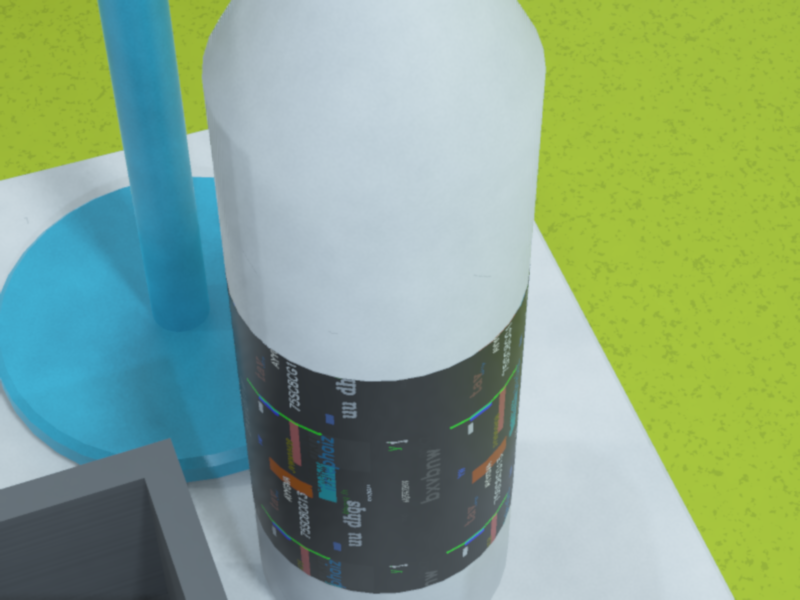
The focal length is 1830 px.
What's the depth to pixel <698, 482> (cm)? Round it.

179

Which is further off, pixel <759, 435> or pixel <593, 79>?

pixel <593, 79>

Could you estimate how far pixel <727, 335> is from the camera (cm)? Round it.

190

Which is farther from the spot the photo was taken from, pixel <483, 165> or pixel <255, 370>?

pixel <255, 370>

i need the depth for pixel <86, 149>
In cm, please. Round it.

208

